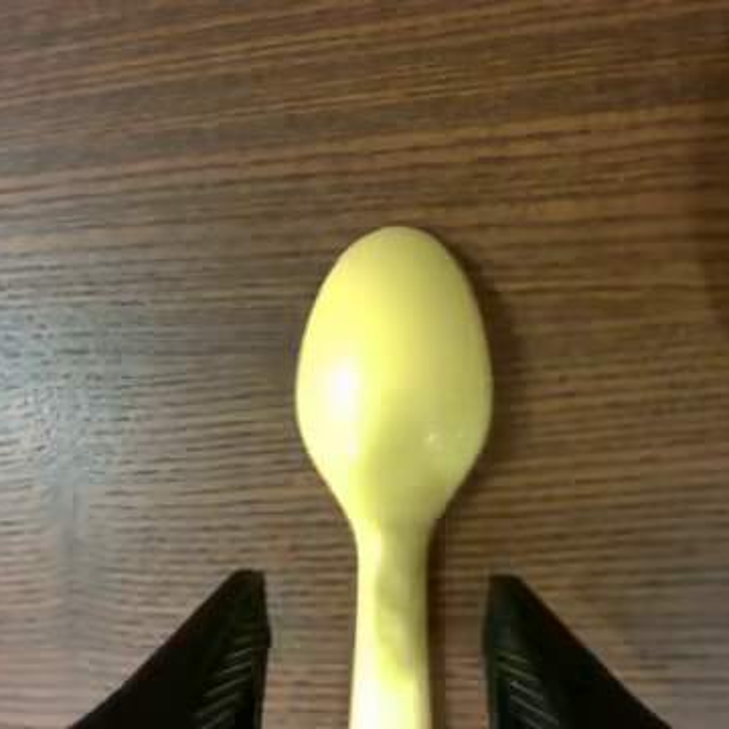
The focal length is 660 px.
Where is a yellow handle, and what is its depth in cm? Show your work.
Location: (391, 655)
Opposite edges: (357, 628), (426, 628)
Size in the image = 426 - 357 = 69 px
True size ~ 1.2 cm
Distance from the camera = focal length * true size / size in the image = 660 * 1.2 / 69 = 11.5 cm
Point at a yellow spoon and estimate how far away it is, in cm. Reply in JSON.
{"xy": [391, 377], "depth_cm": 10.4}
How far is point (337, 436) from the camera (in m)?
0.107
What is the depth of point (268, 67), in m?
0.128
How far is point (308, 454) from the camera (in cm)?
12.5
